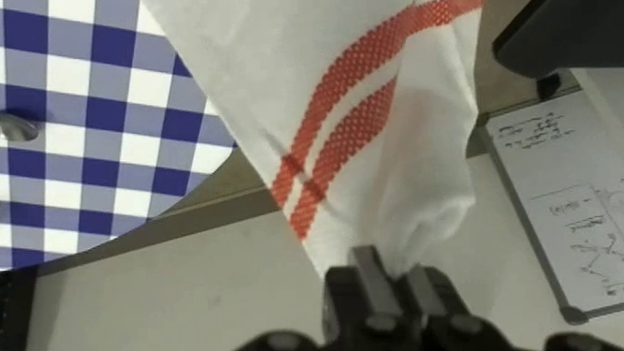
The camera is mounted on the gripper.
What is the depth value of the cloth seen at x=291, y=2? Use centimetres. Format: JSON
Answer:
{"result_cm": 17.9}
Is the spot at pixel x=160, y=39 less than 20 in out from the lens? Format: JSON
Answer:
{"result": false}
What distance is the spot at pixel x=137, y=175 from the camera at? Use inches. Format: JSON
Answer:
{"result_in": 30.5}
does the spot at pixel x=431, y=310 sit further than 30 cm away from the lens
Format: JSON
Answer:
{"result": false}
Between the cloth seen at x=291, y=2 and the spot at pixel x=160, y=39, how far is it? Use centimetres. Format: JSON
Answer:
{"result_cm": 50.8}
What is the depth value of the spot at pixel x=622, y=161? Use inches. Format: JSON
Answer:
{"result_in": 61.4}
